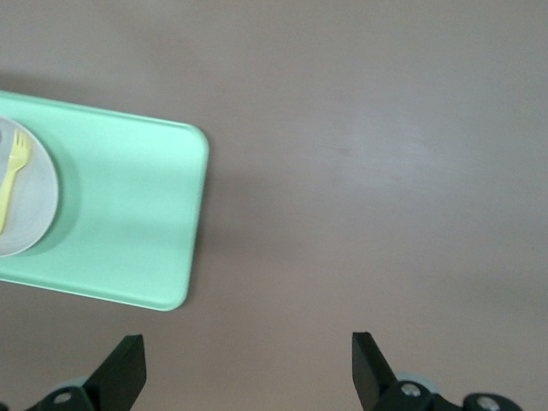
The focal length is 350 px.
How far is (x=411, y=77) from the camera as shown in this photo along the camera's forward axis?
461 millimetres

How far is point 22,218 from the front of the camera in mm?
493

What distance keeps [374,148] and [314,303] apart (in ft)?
0.756

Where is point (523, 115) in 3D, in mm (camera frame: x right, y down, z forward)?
(327, -118, 460)

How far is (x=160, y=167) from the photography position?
0.482 m

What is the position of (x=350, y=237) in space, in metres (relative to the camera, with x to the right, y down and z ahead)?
(0.106, 0.044, 0.488)

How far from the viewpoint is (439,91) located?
0.461m

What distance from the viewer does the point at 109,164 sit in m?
0.484

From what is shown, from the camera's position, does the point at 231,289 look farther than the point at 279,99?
Yes

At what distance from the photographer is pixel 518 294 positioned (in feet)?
1.595

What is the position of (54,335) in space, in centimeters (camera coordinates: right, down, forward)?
(-33.1, 19.6, 52.1)

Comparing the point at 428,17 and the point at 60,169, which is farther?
the point at 60,169

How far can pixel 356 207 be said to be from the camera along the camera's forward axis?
48.3 cm

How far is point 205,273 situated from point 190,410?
21.7 cm

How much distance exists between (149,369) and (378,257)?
0.377 m

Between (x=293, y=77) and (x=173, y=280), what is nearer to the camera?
(x=293, y=77)

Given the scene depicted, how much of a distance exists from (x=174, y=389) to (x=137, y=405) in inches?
2.56

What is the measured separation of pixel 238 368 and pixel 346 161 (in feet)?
1.107

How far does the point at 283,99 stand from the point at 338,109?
7.5 cm

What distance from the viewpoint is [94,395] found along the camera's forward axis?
4.37 inches

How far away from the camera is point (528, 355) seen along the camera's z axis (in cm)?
49.5
